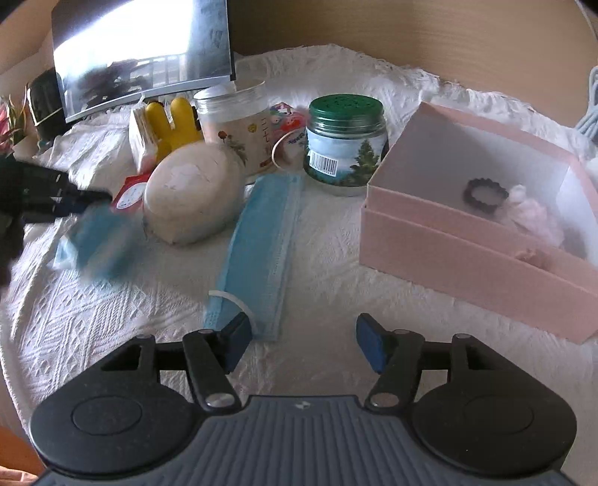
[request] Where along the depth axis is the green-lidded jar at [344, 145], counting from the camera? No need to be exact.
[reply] 22 centimetres
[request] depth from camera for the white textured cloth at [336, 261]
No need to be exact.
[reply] 20 centimetres
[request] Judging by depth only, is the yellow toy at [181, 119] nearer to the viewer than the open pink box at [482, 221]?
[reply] no
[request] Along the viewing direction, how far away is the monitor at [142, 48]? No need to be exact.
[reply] 32 centimetres
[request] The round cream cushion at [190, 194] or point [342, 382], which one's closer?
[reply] point [342, 382]
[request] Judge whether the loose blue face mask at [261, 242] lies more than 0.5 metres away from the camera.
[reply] no
